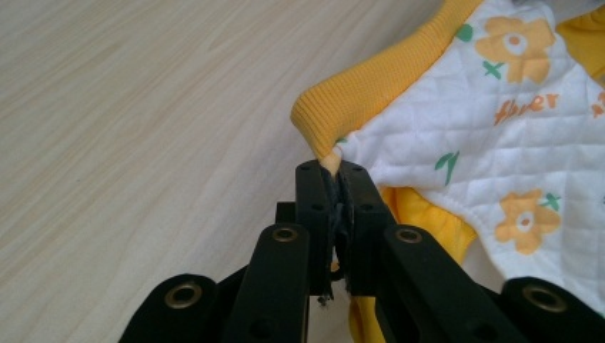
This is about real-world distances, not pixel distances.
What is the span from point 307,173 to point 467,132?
0.053m

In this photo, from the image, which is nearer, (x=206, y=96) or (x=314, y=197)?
(x=314, y=197)

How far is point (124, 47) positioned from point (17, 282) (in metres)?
0.162

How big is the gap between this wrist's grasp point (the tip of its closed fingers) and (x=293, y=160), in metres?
0.077

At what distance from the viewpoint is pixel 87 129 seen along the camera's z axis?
20.0 centimetres

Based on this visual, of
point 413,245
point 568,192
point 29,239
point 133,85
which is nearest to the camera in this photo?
point 413,245

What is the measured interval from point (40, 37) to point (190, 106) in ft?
0.448

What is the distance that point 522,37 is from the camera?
0.097m

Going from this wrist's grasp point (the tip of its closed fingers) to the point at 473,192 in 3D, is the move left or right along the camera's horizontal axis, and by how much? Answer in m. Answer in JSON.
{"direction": "right", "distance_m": 0.059}

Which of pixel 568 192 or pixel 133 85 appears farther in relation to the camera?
pixel 133 85

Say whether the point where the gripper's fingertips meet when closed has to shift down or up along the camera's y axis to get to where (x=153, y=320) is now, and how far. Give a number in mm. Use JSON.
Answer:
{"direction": "down", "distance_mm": 18}

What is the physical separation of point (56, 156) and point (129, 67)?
7.5 centimetres

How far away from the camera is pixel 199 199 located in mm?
180

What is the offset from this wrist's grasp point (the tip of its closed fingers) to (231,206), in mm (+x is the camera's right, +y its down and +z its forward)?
(-50, 13, 65)

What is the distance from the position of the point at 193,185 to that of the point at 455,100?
0.146 meters

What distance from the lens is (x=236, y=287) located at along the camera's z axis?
0.067 metres

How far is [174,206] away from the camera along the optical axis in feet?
0.588

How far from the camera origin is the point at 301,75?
0.687 ft

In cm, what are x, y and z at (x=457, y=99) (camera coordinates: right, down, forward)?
(4.8, -2.3, 9.6)

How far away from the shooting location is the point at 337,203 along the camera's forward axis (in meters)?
0.090

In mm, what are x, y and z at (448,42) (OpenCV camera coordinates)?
(48, -42, 101)

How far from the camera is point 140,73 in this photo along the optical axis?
0.214 meters

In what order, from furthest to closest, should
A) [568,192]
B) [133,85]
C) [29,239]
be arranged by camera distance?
[133,85]
[29,239]
[568,192]

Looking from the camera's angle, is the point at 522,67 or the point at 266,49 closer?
the point at 522,67

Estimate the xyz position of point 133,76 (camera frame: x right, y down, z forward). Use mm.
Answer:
(-117, -66, 214)

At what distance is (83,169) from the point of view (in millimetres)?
190

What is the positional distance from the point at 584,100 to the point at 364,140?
83 mm
